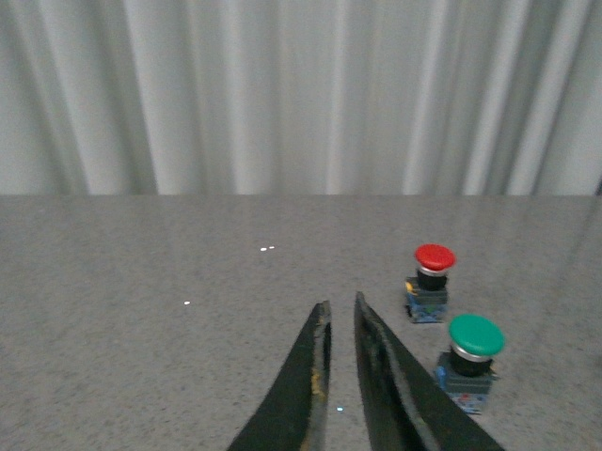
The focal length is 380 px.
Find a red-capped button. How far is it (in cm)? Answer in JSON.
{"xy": [435, 257], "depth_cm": 35.0}
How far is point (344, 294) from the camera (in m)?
0.421
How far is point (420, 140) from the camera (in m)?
0.624
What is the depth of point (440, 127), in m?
0.622
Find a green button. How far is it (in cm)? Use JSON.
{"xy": [473, 333], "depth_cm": 26.8}
